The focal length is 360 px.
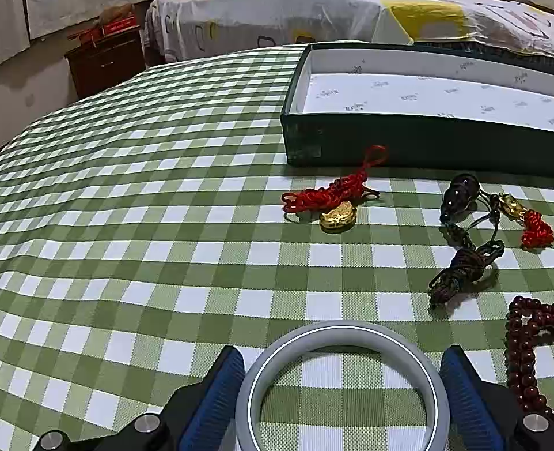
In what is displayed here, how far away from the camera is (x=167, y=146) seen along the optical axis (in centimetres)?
27.4

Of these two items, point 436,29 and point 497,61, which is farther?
point 436,29

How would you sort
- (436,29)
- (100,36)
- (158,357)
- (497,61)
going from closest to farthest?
(158,357) → (497,61) → (436,29) → (100,36)

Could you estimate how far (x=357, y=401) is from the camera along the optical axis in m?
0.11

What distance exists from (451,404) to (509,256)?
9.1cm

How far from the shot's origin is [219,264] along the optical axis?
0.545 feet

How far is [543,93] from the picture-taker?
0.32 meters

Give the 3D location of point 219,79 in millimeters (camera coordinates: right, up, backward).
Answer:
(-74, 174, -399)

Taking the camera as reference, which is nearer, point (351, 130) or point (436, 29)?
point (351, 130)

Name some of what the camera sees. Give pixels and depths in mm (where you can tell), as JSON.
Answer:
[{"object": "pale bangle", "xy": [342, 419]}, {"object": "gold charm", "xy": [335, 203], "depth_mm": 179}, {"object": "checked tablecloth", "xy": [113, 249], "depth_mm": 186}, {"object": "red tassel", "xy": [537, 230], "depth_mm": 144}]

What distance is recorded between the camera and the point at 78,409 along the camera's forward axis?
115 millimetres

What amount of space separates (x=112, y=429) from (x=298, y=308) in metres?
0.09

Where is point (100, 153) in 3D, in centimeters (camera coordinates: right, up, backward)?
(-16.0, 6.6, -28.7)

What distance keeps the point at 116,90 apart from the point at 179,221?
14.96 inches

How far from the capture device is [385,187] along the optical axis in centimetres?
19.7

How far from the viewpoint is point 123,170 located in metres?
0.25

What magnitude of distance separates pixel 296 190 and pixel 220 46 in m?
1.12

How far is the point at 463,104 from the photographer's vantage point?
28.4 centimetres
